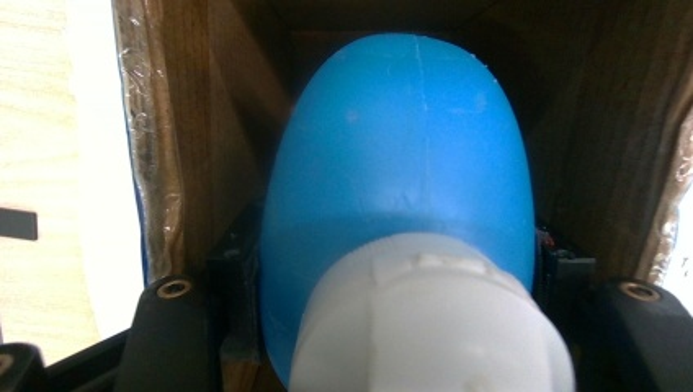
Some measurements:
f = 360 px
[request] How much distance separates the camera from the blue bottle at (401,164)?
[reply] 70 millimeters
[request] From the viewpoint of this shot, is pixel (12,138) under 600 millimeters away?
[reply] yes
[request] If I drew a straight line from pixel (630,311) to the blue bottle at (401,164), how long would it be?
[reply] 47 millimeters
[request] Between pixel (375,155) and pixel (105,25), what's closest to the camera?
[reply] pixel (375,155)
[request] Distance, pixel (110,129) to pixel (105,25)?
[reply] 63 millimeters
